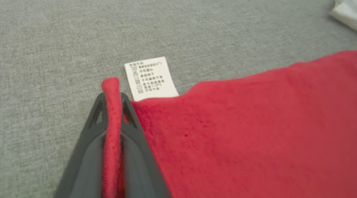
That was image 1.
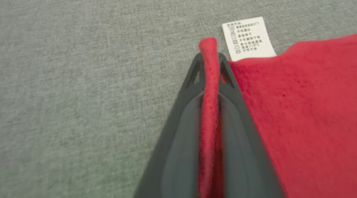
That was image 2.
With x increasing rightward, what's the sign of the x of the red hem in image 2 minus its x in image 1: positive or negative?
positive
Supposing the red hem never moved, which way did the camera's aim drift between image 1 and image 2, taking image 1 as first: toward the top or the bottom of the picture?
the bottom
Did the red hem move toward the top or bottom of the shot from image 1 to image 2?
top
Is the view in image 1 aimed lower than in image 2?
no
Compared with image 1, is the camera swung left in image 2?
yes
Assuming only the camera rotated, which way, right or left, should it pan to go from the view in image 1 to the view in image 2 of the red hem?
left
